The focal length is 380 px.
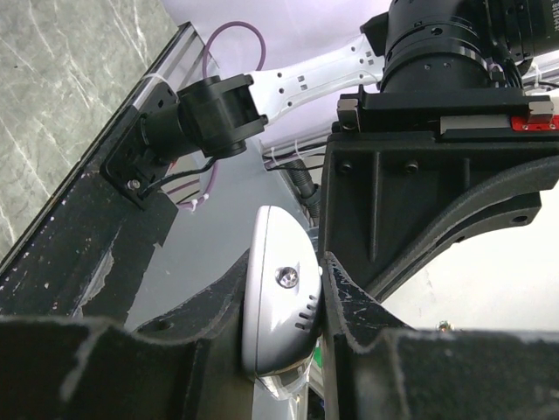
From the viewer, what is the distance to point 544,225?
41.52 inches

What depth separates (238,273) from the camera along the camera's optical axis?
115 mm

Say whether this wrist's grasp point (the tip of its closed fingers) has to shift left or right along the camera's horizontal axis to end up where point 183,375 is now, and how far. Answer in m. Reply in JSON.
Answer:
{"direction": "left", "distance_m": 0.019}

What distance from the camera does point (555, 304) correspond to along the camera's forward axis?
124.3 centimetres

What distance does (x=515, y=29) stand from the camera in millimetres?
183

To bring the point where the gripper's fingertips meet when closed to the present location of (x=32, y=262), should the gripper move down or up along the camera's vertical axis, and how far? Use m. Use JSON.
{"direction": "down", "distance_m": 0.025}

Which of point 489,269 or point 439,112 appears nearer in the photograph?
point 439,112

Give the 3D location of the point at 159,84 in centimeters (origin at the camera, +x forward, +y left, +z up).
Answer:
(53.5, 16.5, 17.3)

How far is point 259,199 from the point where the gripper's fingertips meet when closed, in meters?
0.61

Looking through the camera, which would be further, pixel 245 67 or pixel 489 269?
pixel 489 269

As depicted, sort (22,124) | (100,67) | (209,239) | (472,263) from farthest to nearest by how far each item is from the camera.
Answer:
(472,263)
(209,239)
(100,67)
(22,124)

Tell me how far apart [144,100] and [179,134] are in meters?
0.09

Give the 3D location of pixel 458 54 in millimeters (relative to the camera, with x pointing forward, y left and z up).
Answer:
(179, -88, 76)

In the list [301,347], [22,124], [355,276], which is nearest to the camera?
[301,347]

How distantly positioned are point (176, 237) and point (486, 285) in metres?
1.17

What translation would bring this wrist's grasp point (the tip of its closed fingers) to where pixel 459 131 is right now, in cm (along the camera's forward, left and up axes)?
(0.3, -6.9, 5.1)

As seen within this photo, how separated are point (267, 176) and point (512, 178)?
2.253 feet

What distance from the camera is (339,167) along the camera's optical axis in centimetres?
16.8

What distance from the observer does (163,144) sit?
0.47 m

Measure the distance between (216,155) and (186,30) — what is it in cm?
33.1

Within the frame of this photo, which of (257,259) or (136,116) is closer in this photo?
(257,259)

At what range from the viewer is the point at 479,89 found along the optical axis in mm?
156

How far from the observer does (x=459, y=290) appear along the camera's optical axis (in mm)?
1297

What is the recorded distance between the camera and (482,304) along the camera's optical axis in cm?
131.2

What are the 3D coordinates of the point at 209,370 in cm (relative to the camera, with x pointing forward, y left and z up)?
(6.2, 1.1, -2.6)

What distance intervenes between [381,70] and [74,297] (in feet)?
1.39

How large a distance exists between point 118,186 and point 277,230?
0.37 meters
